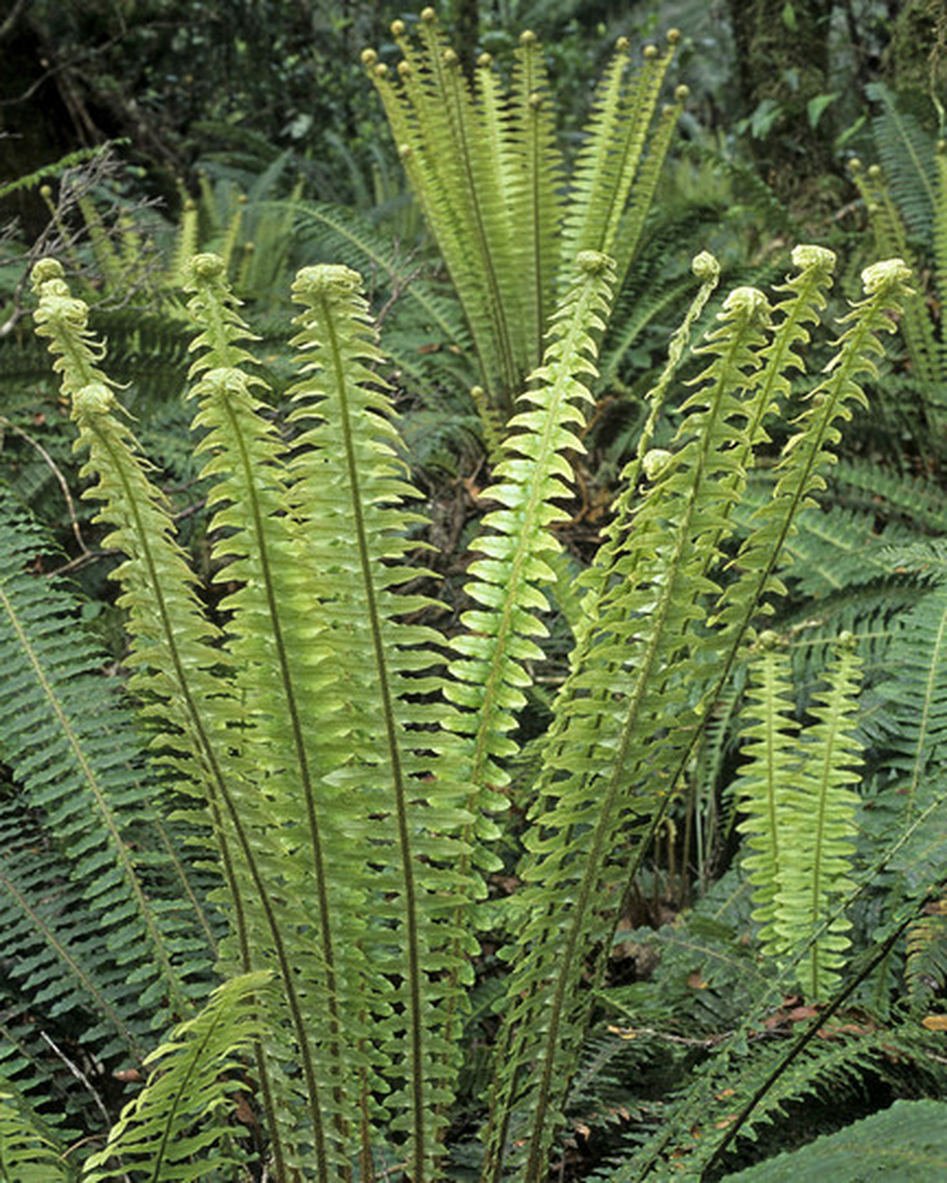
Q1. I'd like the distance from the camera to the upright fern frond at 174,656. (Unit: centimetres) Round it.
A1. It's roughly 137 centimetres from the lens.

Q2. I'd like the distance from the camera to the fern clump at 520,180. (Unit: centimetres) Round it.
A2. It's roughly 329 centimetres from the lens.

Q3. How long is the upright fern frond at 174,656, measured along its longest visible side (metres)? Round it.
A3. It measures roughly 0.67 metres.

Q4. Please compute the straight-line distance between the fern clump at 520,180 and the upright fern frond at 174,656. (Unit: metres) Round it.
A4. Best guess: 2.10 metres.

